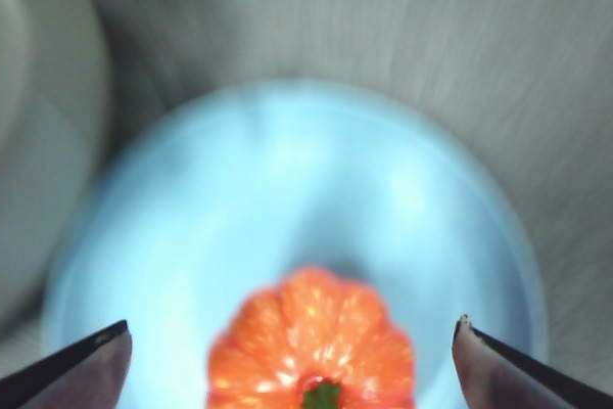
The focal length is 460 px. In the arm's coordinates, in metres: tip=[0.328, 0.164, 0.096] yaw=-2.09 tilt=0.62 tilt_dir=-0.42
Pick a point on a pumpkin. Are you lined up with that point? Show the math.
Pumpkin: pixel (310, 374)
Spot straight below the gripper: (297, 336)
Gap right in the picture ≈ 0.004 m
Gap up in the picture ≈ -0.013 m
Picture right, in the arm's axes = (cos(yaw), sin(yaw)) = (cos(-2.09), sin(-2.09)) = (-0.496, -0.868)
Picture up, in the arm's axes = (-sin(yaw), cos(yaw)) = (0.868, -0.496)
Move = gap right * picture right + gap up * picture up = 0.004 * (-0.496, -0.868) + (-0.013) * (0.868, -0.496) = (-0.013, 0.003) m
New position = tip + move = (0.328, 0.164) + (-0.013, 0.003) = (0.315, 0.167) m
Length of the move = sqrt((-0.013)^2 + 0.003^2) = 0.013 m
Lined up (within 0.02 m)? 0.013 < 0.02, so yes
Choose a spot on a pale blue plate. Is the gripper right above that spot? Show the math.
Pale blue plate: pixel (265, 184)
Spot straight below the gripper: (297, 336)
Gap right in the picture ≈ -0.019 m
Gap up in the picture ≈ 0.074 m
Picture right, in the arm's axes = (cos(yaw), sin(yaw)) = (cos(-2.09), sin(-2.09)) = (-0.496, -0.868)
Picture up, in the arm's axes = (-sin(yaw), cos(yaw)) = (0.868, -0.496)
Move = gap right * picture right + gap up * picture up = -0.019 * (-0.496, -0.868) + 0.074 * (0.868, -0.496) = (0.074, -0.020) m
New position = tip + move = (0.328, 0.164) + (0.074, -0.020) = (0.402, 0.144) m
Length of the move = sqrt(0.074^2 + (-0.020)^2) = 0.077 m
Lined up (within 0.02 m)? 0.077 >= 0.02, so no
